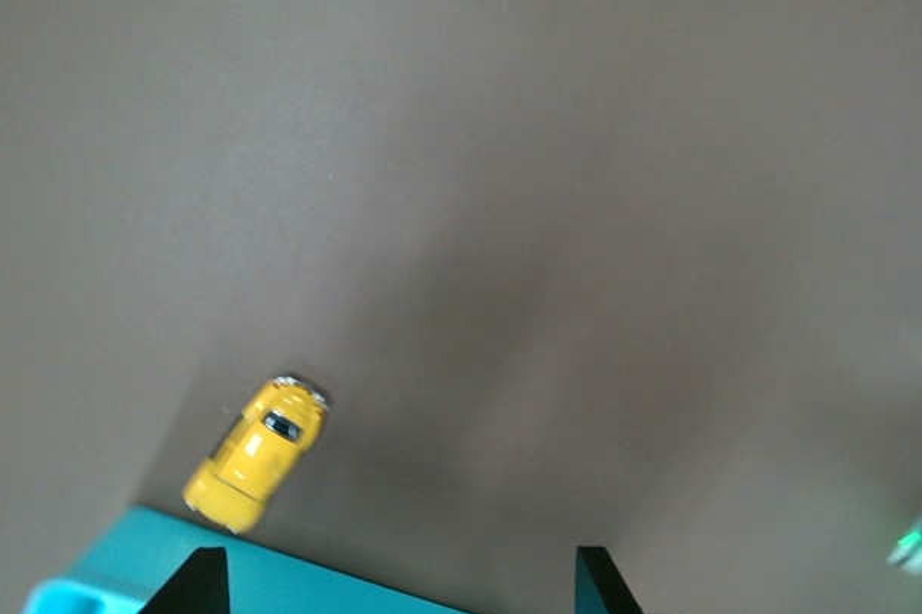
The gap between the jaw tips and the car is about 22.5 cm.
